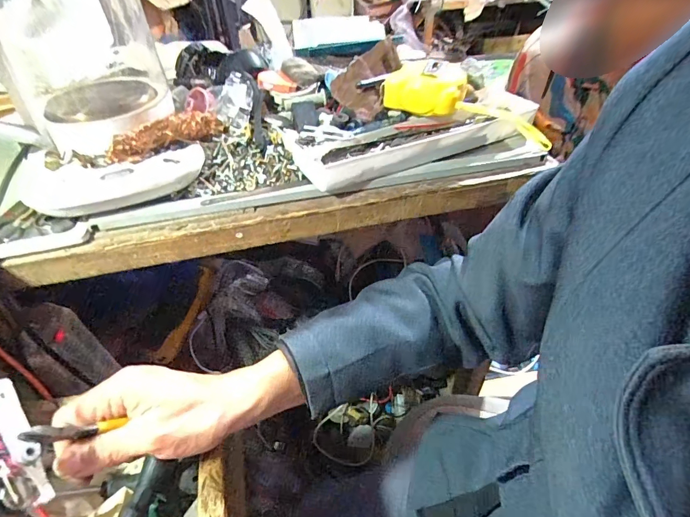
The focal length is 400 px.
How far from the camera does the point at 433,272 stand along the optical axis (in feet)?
1.318

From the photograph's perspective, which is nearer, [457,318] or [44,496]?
[44,496]

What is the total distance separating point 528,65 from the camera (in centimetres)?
97.1

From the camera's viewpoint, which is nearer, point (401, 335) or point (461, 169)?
point (401, 335)

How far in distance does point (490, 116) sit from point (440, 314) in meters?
0.228

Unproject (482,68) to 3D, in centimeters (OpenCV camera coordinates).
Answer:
(64.3, -89.4, 194.2)

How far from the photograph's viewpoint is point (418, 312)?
1.249 ft

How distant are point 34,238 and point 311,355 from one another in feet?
0.905

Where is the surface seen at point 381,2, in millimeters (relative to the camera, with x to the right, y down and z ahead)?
(201, -1434, 2307)

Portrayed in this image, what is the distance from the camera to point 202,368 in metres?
0.682

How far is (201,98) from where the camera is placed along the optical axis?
460mm

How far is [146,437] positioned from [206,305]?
0.444 meters

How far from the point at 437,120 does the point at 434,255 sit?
0.316m

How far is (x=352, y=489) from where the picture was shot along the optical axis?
52.5 centimetres

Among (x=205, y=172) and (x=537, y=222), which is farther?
(x=205, y=172)

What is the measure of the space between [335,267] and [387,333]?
1.263ft

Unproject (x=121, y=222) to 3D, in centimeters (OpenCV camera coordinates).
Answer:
(-21.4, -3.4, 37.9)

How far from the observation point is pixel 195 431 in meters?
0.278

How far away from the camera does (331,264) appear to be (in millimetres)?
738

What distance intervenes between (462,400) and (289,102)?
19.46 inches

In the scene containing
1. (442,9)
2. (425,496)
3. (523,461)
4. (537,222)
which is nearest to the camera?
(537,222)

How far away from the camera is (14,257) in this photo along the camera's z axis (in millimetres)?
357

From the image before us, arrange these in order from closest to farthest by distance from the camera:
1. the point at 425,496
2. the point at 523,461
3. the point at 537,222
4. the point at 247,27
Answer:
the point at 537,222
the point at 523,461
the point at 425,496
the point at 247,27
